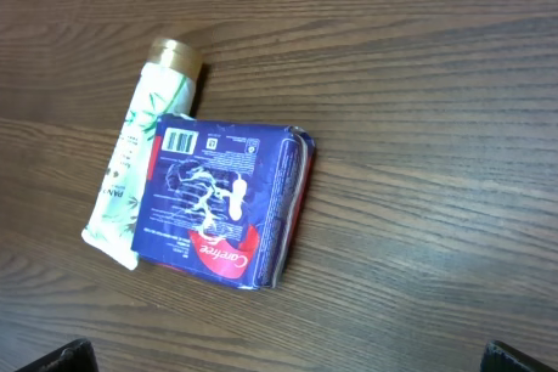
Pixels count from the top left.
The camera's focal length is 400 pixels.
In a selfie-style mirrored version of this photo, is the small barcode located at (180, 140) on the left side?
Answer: no
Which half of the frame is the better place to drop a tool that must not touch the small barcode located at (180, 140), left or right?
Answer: right
